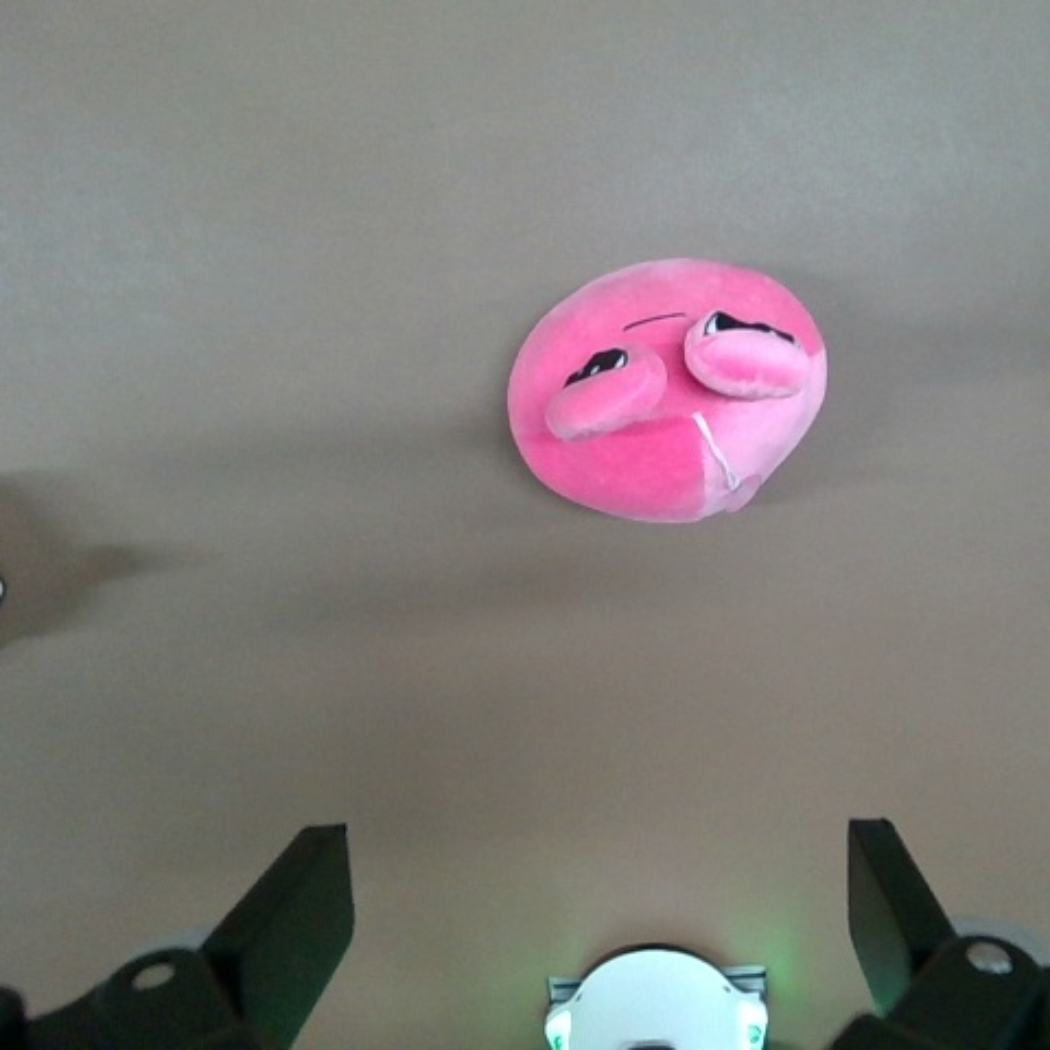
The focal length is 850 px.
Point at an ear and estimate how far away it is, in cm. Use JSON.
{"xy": [740, 359], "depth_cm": 38.7}
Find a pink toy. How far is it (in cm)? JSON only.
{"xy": [666, 383], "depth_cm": 42.7}
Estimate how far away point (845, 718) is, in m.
0.647
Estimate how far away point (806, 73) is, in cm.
52.2
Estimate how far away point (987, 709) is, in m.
0.644
